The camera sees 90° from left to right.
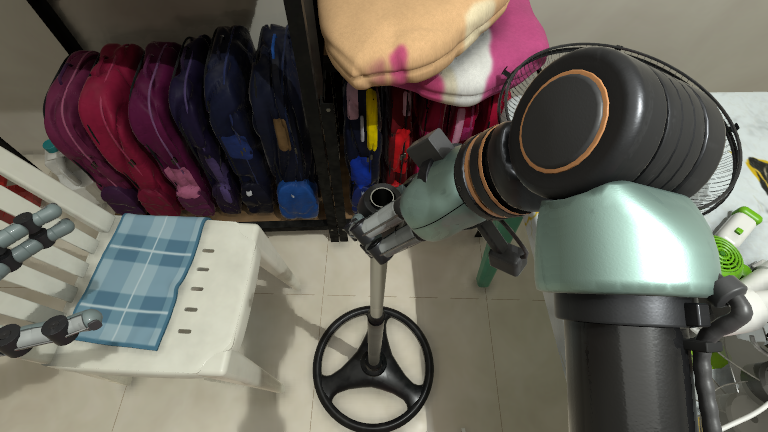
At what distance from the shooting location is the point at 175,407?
1174 mm

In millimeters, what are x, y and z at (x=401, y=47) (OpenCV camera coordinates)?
(31, -303, 697)

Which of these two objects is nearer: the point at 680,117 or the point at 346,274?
the point at 680,117

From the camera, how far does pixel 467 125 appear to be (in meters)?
1.05

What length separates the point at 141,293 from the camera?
894 mm

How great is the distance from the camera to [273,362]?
1246 millimetres

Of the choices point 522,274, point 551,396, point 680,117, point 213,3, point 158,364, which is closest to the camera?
point 680,117

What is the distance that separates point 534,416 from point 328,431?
2.067 ft

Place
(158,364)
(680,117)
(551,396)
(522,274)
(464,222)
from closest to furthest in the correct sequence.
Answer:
(680,117)
(464,222)
(158,364)
(551,396)
(522,274)

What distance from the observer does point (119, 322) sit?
0.86 m

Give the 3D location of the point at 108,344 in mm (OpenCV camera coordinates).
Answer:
(-592, 276, 833)

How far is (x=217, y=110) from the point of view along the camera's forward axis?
3.171ft

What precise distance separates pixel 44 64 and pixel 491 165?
1623mm

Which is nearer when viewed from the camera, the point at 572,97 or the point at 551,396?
the point at 572,97

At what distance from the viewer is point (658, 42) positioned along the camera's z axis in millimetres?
1306

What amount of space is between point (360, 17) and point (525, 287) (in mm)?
1075

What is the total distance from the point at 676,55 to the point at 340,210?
1290 mm

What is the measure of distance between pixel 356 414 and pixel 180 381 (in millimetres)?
559

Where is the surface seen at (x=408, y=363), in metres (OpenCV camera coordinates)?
(0.079, 0.479, 1.258)

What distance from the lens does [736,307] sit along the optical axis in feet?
0.47

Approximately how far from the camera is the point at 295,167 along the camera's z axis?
114.2 centimetres

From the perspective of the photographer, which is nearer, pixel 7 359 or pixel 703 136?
pixel 703 136

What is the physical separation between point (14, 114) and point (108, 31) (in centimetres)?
62.0
